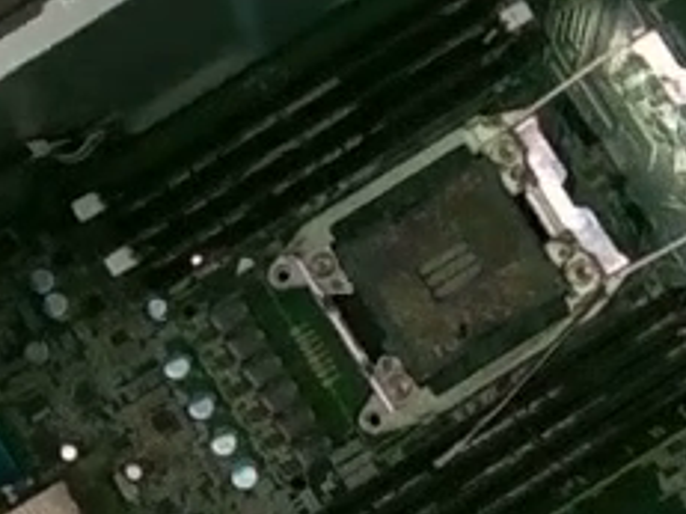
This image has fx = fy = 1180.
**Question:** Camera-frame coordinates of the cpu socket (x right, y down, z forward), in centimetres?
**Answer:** (3.9, -1.0, 38.5)

